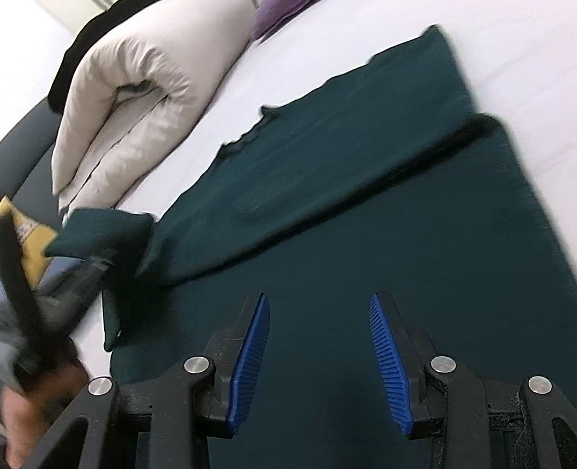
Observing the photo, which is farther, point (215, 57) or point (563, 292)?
point (215, 57)

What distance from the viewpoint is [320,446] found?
0.487 ft

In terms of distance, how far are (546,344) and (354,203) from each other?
0.154m

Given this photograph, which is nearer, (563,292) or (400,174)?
(563,292)

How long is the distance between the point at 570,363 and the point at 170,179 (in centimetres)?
68.1

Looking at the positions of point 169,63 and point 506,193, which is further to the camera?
point 169,63

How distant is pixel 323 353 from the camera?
17.5 centimetres

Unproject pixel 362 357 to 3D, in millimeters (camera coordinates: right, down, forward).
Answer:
(36, 62, 157)

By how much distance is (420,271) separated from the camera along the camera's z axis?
16.2 centimetres

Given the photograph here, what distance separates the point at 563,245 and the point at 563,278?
0.016m

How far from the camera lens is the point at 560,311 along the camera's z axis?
10.1 cm

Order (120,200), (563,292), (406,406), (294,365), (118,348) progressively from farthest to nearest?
(120,200)
(118,348)
(294,365)
(563,292)
(406,406)

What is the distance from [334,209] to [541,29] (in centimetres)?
22.9

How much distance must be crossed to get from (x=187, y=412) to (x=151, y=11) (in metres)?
1.006

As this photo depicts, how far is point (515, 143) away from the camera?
0.507 ft

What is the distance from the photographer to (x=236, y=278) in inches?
10.78

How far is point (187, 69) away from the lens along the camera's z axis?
0.685 m

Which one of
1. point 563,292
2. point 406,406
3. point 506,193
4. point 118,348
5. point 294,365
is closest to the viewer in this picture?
point 406,406

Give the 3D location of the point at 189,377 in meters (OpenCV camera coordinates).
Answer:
(-0.025, 0.035, 0.075)

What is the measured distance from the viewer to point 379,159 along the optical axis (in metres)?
0.219

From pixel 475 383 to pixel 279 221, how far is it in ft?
0.689

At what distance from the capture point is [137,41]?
630 millimetres

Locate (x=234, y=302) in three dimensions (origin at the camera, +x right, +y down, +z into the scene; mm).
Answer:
(-43, 53, 257)
